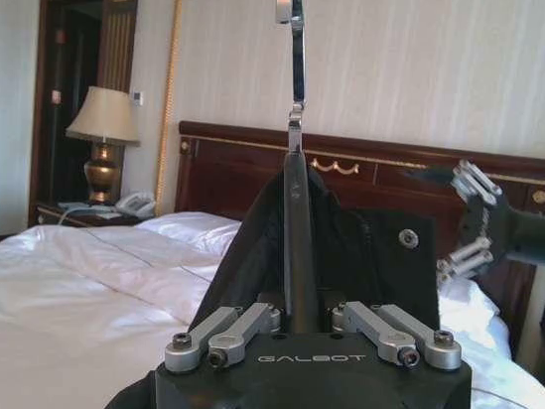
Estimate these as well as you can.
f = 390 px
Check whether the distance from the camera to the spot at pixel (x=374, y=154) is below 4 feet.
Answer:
No
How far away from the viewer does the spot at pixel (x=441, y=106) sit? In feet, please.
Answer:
5.6 feet
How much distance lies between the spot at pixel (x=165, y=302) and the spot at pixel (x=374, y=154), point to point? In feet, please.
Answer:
3.8 feet
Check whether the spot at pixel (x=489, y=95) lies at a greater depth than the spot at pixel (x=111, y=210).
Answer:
No
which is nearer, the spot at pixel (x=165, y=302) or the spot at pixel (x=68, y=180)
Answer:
The spot at pixel (x=165, y=302)
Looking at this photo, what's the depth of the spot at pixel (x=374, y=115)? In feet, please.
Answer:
6.1 feet
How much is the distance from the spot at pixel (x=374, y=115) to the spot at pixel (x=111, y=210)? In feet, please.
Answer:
5.2 feet
